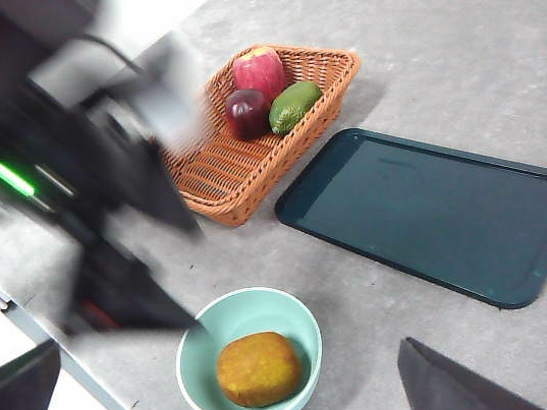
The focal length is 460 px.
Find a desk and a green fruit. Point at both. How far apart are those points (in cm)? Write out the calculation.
Desk: at (374, 382), depth ≈ 37.5 cm
Green fruit: at (294, 106), depth ≈ 54.8 cm
Gap across the image ≈ 27.9 cm
Depth gap = 54.8 − 37.5 = 17.3 cm
Distance = √(gap across the image² + depth gap²) = √(27.9² + 17.3²) = 32.8 cm
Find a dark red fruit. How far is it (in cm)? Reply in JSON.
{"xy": [247, 110], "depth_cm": 56.7}
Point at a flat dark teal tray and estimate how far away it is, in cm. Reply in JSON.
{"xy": [420, 214], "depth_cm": 45.9}
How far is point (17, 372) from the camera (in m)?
0.10
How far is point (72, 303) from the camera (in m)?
0.26
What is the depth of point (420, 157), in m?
0.51
